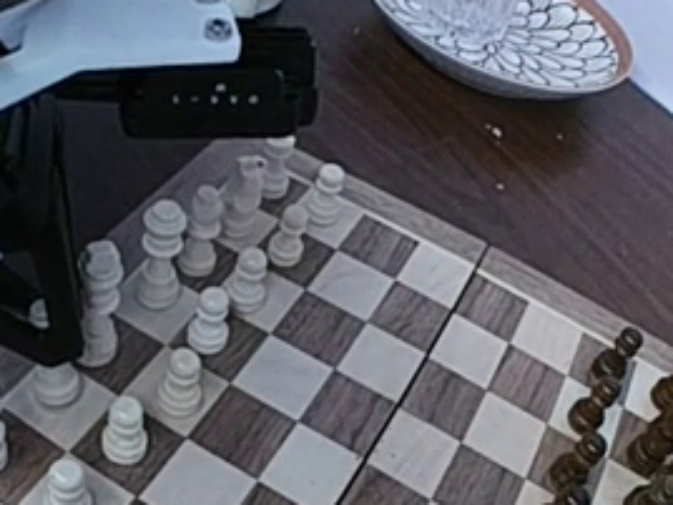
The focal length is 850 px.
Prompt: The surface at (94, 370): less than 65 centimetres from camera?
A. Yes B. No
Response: A. Yes

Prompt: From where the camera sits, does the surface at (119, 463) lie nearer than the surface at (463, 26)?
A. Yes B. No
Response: A. Yes

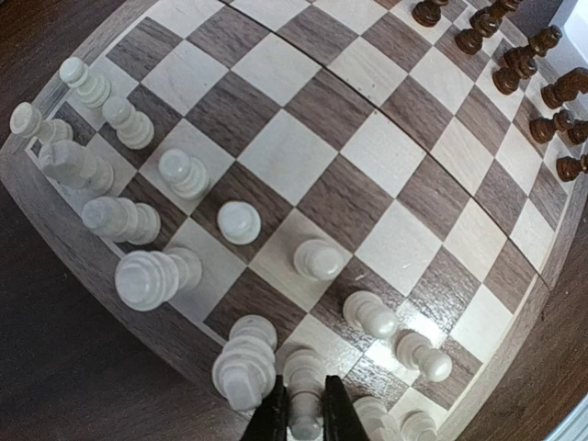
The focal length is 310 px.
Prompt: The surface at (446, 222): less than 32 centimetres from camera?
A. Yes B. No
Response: A. Yes

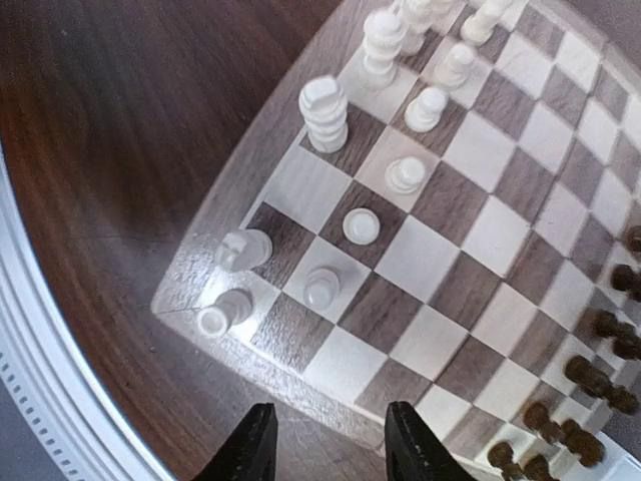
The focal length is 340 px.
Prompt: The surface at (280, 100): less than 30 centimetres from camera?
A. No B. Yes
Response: B. Yes

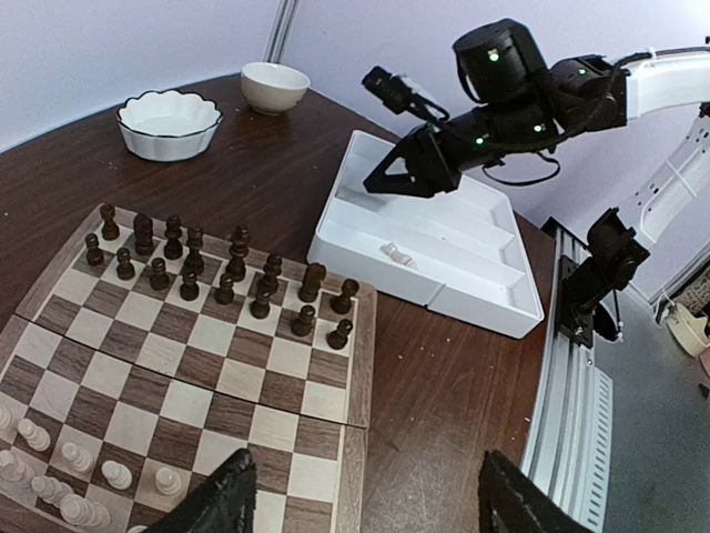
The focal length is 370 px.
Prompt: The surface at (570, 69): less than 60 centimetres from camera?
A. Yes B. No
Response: A. Yes

